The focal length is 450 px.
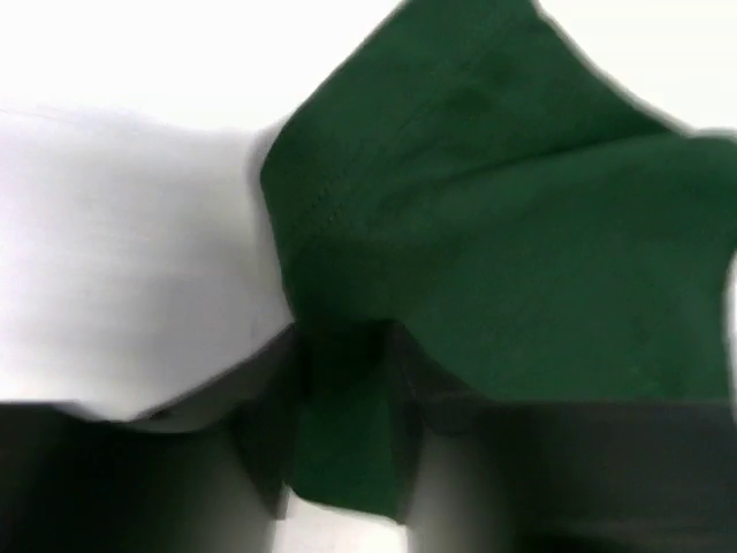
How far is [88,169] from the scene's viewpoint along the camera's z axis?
119mm

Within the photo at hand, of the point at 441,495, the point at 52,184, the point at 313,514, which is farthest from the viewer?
the point at 313,514

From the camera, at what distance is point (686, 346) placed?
7.51 inches

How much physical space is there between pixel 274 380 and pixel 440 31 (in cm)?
11.2

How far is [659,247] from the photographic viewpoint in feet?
0.575

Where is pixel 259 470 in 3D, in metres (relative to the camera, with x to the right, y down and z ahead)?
(-0.026, 0.049, 0.117)

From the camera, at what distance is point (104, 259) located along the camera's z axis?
0.418ft

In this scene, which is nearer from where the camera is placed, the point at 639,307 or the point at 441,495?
the point at 441,495

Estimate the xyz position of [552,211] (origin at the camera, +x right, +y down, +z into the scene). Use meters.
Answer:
(0.068, -0.025, 0.159)

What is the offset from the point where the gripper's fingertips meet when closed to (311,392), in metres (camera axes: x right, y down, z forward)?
(-0.011, 0.021, 0.004)

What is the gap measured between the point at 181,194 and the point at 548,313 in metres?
0.135

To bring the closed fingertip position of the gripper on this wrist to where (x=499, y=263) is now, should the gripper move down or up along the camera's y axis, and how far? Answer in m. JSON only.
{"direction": "up", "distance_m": 0.023}

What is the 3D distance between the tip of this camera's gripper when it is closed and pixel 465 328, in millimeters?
46

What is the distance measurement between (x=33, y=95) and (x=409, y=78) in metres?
0.100

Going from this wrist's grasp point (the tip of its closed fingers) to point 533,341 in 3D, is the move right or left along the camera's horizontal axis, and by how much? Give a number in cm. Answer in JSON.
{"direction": "right", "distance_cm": 7.2}

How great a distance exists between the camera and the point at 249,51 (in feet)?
0.395

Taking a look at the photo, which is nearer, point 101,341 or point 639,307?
point 101,341

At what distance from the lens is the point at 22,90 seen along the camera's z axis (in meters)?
0.111

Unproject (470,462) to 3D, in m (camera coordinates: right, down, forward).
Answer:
(0.015, 0.025, 0.062)

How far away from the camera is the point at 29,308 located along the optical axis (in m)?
0.126

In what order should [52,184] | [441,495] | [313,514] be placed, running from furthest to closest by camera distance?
1. [313,514]
2. [52,184]
3. [441,495]

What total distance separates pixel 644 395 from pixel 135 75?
222 mm

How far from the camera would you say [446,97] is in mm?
139

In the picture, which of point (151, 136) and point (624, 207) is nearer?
point (151, 136)

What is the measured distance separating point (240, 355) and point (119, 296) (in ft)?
0.160

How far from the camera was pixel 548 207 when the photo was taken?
158 mm

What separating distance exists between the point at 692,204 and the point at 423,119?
4.49 inches
